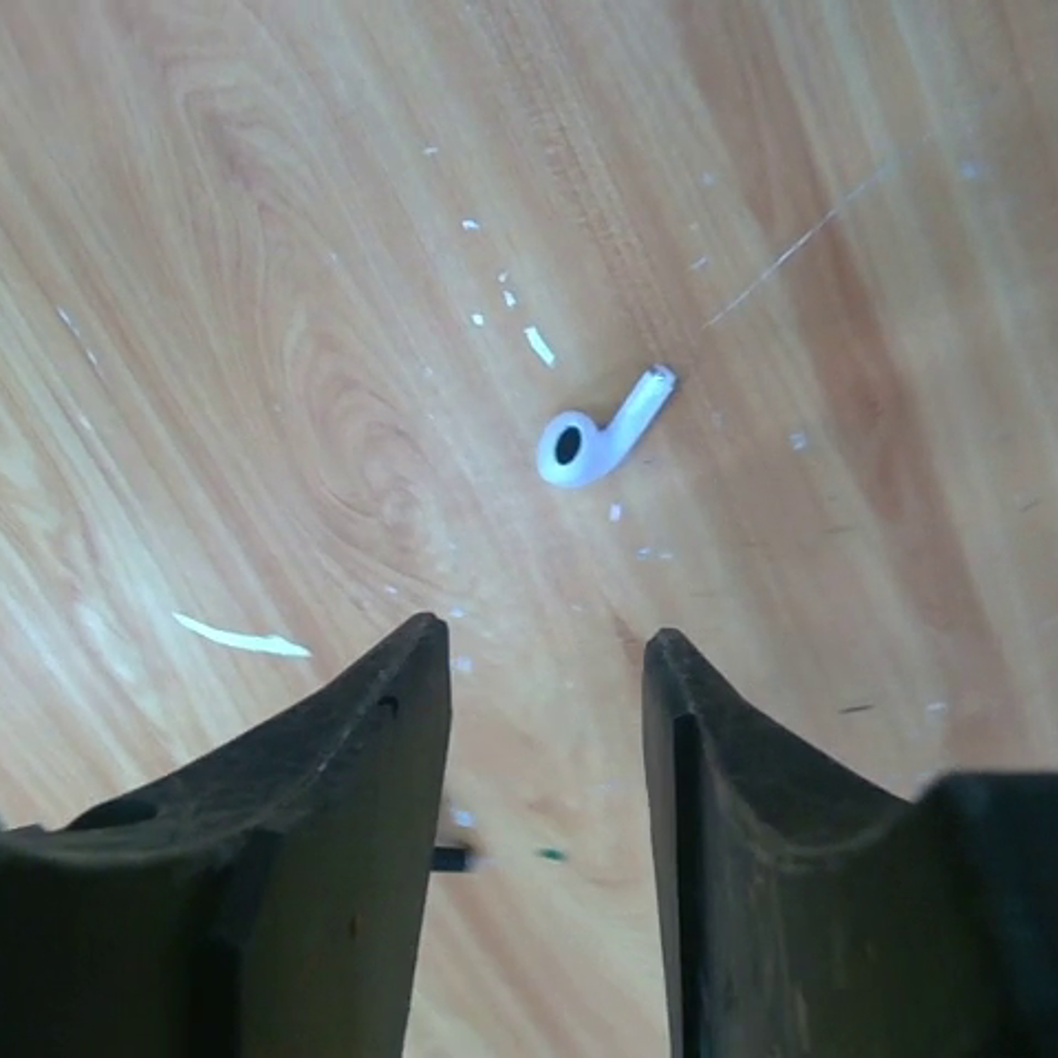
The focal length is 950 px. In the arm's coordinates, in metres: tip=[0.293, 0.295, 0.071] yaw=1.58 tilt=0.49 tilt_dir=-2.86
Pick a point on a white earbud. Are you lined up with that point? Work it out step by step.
White earbud: pixel (580, 446)
Going straight down, the gripper lands at: (594, 502)
Gap right in the image ≈ -0.002 m
Gap up in the image ≈ 0.013 m
Image right, in the arm's axes = (cos(yaw), sin(yaw)) = (cos(1.58), sin(1.58)) = (-0.009, 1.000)
Image up, in the arm's axes = (-sin(yaw), cos(yaw)) = (-1.000, -0.009)
Move = gap right × image right + gap up × image up = -0.002 × (-0.009, 1.000) + 0.013 × (-1.000, -0.009) = (-0.013, -0.002) m
New position = tip + move = (0.293, 0.295) + (-0.013, -0.002) = (0.280, 0.293) m
Length of the move = √((-0.013)² + (-0.002)²) = 0.013 m
Lined up (within 0.02 m)? 0.013 < 0.02, so yes
